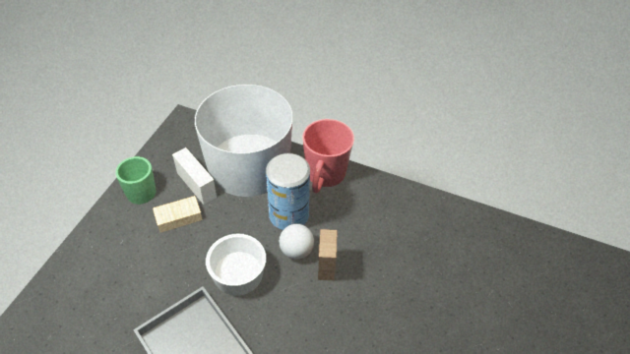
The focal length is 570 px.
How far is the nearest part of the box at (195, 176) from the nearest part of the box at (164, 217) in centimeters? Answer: about 0.8 centimetres
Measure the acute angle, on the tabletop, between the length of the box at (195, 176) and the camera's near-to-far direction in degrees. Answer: about 40 degrees
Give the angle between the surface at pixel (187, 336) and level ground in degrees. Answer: about 0 degrees
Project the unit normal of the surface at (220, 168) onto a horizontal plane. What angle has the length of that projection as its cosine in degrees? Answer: about 4 degrees
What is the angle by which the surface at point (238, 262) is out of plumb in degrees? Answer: about 90 degrees
